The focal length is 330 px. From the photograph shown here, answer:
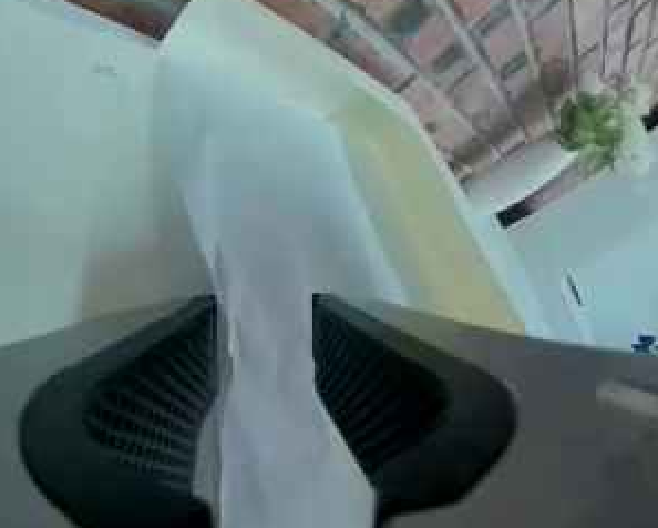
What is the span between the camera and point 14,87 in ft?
0.26

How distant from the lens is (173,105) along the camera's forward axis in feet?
0.46

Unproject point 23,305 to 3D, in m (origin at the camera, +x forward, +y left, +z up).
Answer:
(0.077, 0.085, -0.019)

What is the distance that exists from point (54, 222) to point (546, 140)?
59.6 cm

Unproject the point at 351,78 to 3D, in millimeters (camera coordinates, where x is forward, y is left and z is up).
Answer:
(204, -19, 123)

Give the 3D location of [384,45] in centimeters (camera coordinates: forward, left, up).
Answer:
(23.4, -5.2, 17.3)

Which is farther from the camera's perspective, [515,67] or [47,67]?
[515,67]

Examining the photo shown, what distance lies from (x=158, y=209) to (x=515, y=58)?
403 millimetres

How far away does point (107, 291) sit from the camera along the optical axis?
10.0 cm

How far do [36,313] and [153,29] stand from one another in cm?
17.2

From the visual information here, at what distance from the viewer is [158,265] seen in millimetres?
125

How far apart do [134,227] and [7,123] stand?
0.202 ft

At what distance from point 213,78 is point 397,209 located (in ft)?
0.53

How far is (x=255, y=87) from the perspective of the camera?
18.3 centimetres

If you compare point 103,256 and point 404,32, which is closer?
point 103,256

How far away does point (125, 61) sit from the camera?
12.3 centimetres

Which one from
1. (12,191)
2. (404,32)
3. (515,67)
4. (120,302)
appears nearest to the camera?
(12,191)

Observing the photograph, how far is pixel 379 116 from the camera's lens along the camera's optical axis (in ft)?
0.79

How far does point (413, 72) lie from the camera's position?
0.28 metres

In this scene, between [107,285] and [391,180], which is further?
[391,180]

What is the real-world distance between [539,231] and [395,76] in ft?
3.55

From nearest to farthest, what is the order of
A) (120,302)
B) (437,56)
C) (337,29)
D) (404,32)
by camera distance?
1. (120,302)
2. (337,29)
3. (404,32)
4. (437,56)

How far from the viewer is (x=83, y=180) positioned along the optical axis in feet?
0.33
